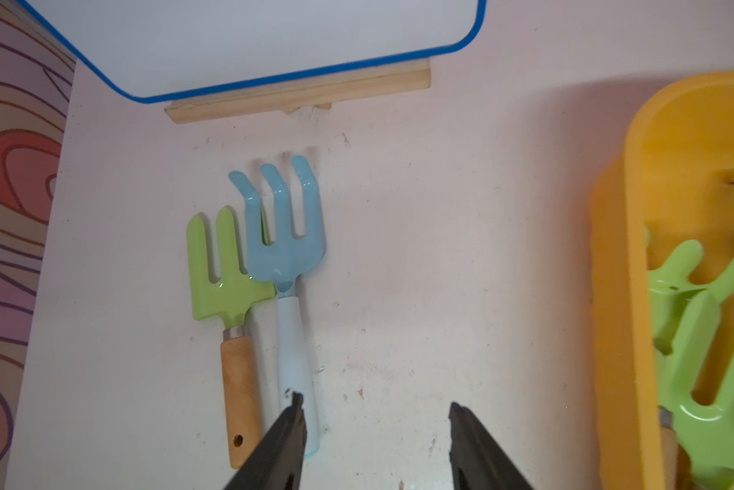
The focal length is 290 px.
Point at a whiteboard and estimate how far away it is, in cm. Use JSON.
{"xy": [248, 35], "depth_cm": 20.5}
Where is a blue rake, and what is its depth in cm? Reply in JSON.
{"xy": [285, 255], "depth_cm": 24.0}
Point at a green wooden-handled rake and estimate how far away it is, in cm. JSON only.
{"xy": [224, 280], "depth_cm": 24.3}
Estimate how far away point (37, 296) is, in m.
0.275
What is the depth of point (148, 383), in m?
0.239
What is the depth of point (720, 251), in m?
0.197
